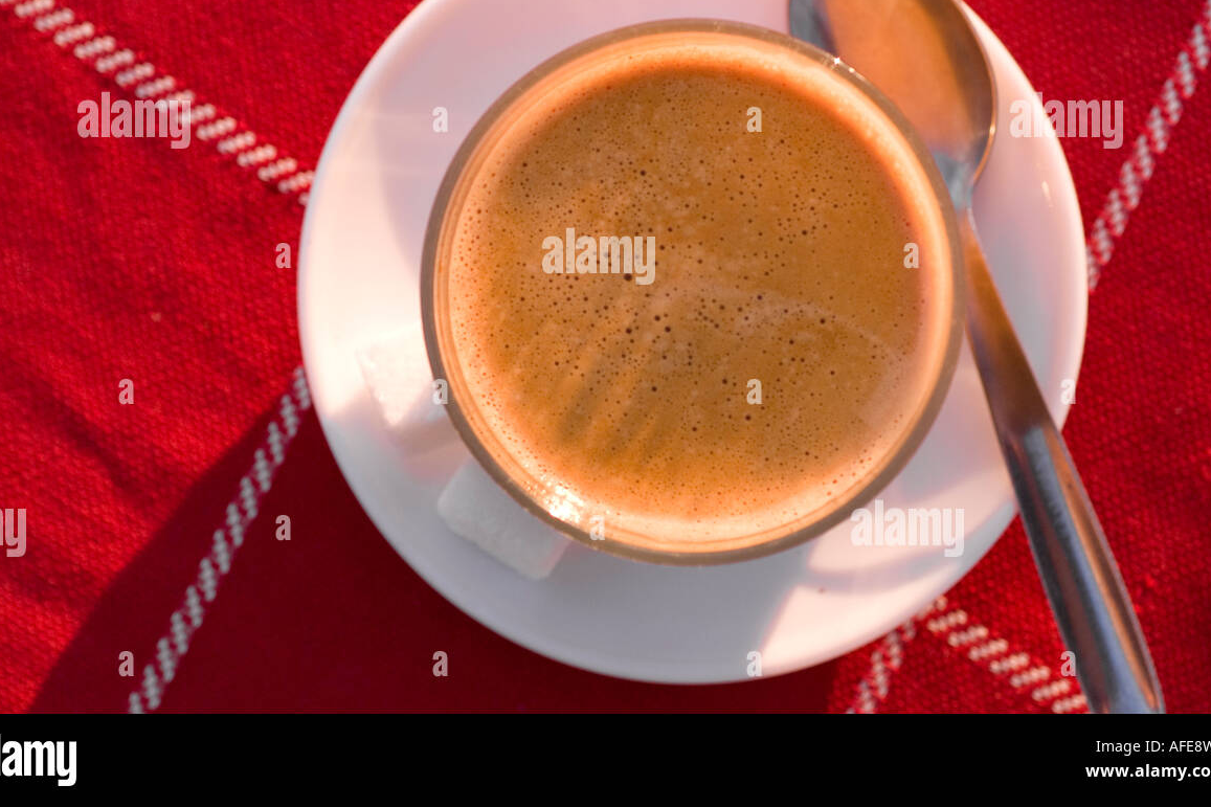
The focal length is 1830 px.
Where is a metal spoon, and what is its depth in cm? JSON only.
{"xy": [957, 126], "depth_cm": 31.0}
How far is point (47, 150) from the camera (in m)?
0.346
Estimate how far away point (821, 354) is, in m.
0.301
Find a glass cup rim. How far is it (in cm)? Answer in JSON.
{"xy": [921, 410], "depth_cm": 29.2}
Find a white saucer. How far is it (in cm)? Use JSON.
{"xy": [385, 304], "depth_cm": 30.9}
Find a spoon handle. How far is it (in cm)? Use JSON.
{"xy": [1057, 512], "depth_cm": 30.1}
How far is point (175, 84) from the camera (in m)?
0.344
